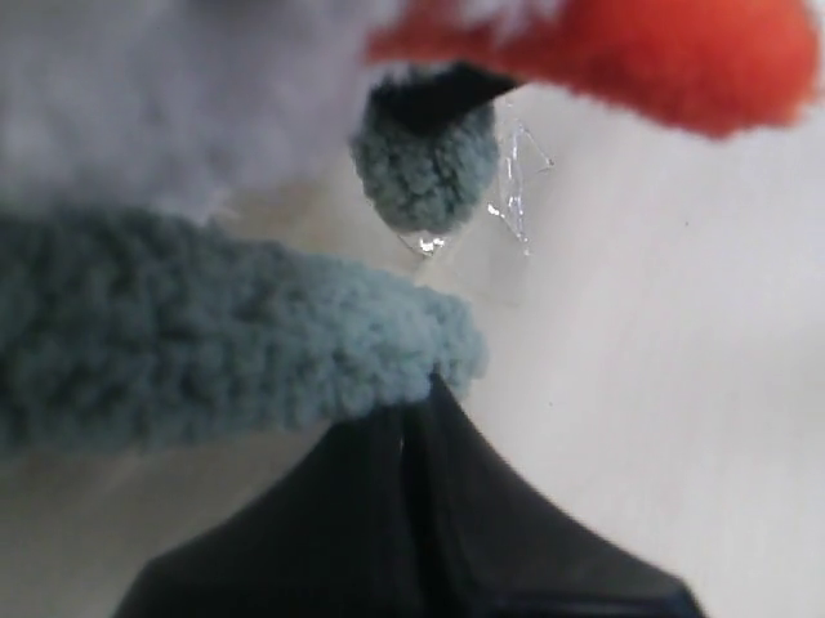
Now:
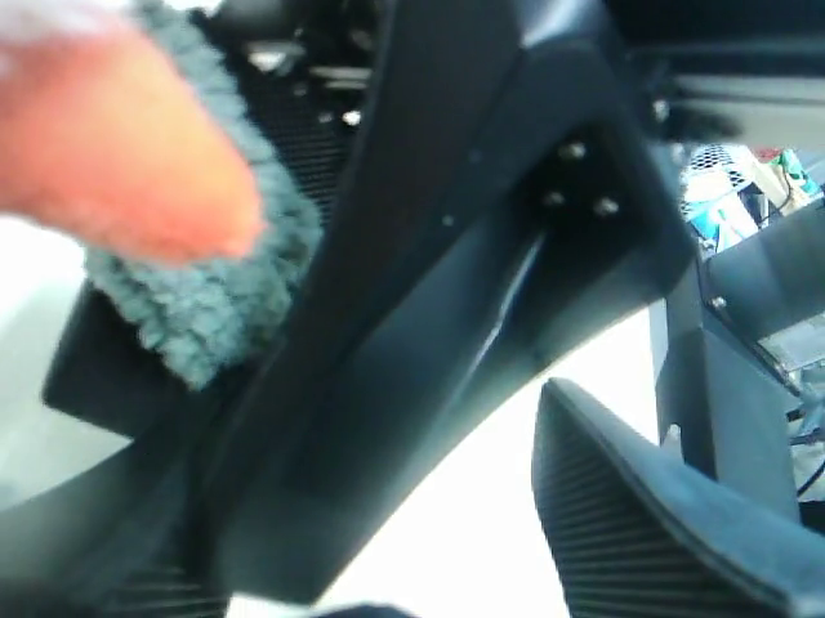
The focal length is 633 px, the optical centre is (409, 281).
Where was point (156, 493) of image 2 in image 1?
on the gripper
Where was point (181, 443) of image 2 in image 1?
on the gripper
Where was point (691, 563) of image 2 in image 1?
on the gripper
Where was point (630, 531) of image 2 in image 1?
on the gripper
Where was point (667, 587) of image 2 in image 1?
on the gripper
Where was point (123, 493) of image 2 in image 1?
on the gripper
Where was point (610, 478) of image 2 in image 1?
on the gripper
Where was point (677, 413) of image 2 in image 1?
out of view
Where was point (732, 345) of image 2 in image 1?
out of view
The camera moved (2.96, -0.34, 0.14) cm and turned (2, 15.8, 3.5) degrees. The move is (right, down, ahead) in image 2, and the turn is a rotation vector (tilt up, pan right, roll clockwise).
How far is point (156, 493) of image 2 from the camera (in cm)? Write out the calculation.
Match in image 1: it moves with the camera, so can't triangulate
Depth by eye ≈ 7.2 cm
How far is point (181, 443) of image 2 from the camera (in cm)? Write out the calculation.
Match in image 1: it moves with the camera, so can't triangulate
Depth by eye ≈ 8.5 cm
